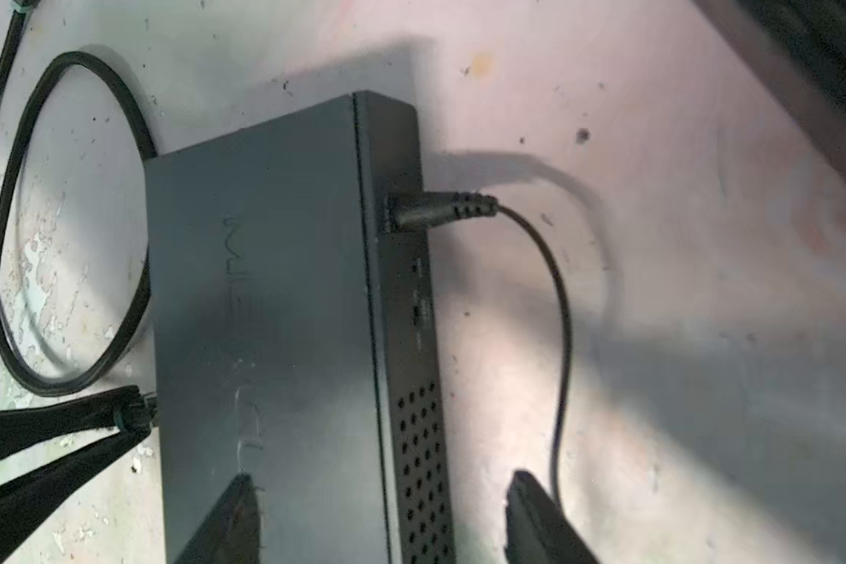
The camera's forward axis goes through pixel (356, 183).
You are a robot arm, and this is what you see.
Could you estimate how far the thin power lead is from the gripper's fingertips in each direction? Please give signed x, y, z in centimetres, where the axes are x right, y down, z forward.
(1.4, -5.1, 2.7)

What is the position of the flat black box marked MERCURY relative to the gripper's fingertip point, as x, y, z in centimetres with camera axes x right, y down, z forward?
(-2.4, -3.1, 4.3)

